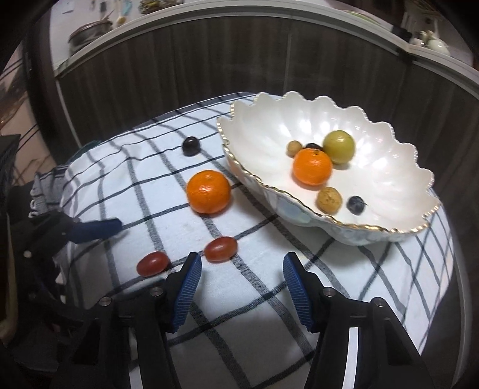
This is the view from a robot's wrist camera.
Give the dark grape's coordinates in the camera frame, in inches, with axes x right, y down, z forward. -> (-2.7, -3.2, 9.4)
